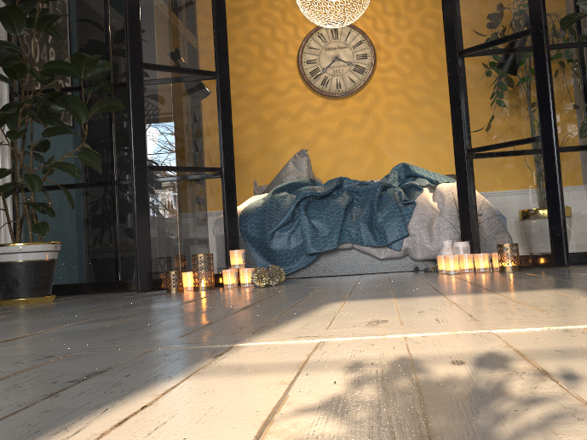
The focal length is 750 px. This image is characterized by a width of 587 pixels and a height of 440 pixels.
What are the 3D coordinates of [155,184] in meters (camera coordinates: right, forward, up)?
(-0.73, 4.01, 0.19)

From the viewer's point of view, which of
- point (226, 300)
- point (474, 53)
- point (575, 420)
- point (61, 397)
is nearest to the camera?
point (575, 420)

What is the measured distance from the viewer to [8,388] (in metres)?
1.09

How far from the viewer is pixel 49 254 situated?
3.73 m

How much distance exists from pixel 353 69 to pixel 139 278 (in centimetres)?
370

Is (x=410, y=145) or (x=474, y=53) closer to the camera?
(x=474, y=53)

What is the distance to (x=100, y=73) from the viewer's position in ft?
13.6

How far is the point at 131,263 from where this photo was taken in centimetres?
439

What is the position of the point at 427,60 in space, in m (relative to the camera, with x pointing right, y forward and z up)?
(1.23, 6.88, 1.48)

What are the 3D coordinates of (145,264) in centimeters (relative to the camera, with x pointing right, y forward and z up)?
(-77, 393, -23)

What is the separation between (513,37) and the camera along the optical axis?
3880mm

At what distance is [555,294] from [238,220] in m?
2.87

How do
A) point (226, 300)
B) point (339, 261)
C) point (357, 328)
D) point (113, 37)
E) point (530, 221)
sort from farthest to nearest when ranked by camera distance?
1. point (339, 261)
2. point (113, 37)
3. point (530, 221)
4. point (226, 300)
5. point (357, 328)

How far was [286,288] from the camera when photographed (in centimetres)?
363

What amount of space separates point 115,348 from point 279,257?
3213 mm

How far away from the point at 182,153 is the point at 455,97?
155cm

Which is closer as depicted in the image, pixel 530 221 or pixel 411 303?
pixel 411 303

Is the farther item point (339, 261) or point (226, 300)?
point (339, 261)

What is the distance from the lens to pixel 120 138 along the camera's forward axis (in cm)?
442

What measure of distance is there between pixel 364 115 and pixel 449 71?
2719mm

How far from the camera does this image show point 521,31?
3.84m

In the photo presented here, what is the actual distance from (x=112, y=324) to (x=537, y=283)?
1486 millimetres

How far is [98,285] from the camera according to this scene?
4393 mm
